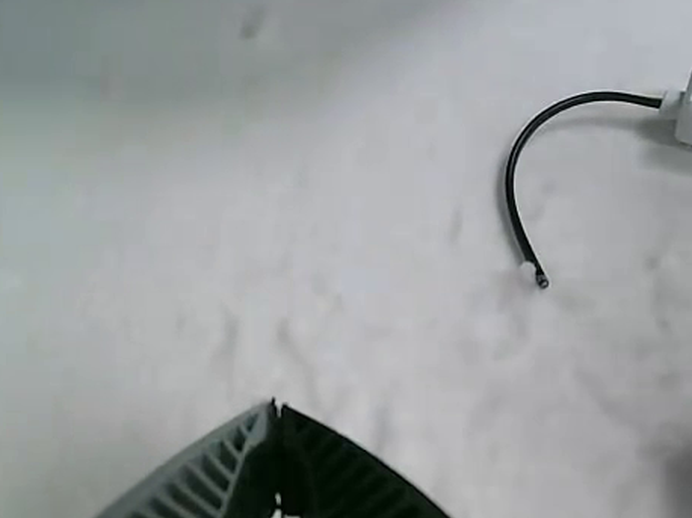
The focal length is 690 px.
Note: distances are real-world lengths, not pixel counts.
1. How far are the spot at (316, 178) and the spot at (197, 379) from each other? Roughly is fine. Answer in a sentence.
The estimated distance from the spot at (197, 379) to the spot at (316, 178) is 84 mm.
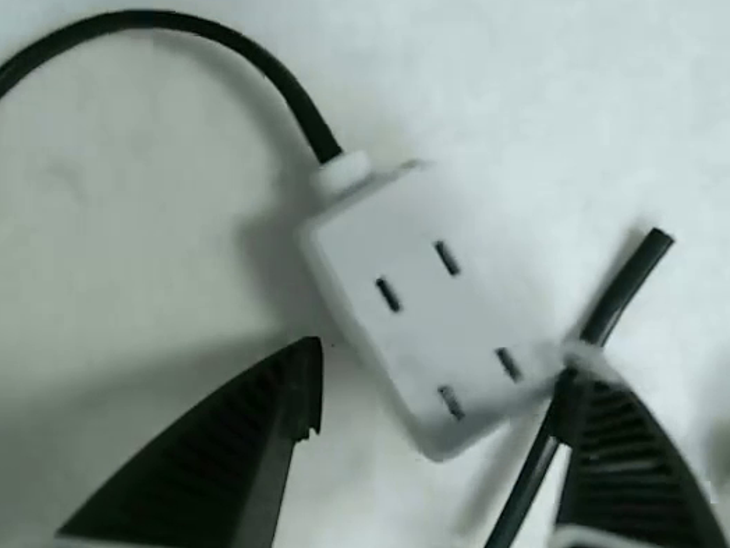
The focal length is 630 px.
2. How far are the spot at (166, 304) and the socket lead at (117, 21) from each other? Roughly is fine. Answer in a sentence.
The estimated distance from the socket lead at (117, 21) to the spot at (166, 304) is 59 mm.
